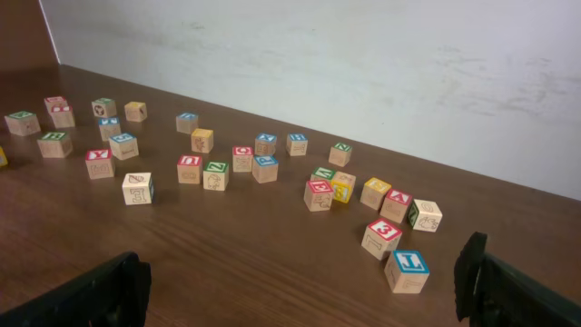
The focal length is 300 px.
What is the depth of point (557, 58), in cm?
44.7
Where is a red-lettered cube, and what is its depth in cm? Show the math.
Position in the image: (318, 190)
Endpoints: (319, 180), (319, 210)
Size in pixels = 210 - 180 = 30 px
Real size: about 4.1 cm
Distance from the camera = focal length * real size / size in pixels = 300 * 4.1 / 30 = 41.0 cm
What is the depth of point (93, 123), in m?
0.562
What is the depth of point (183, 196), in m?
0.400
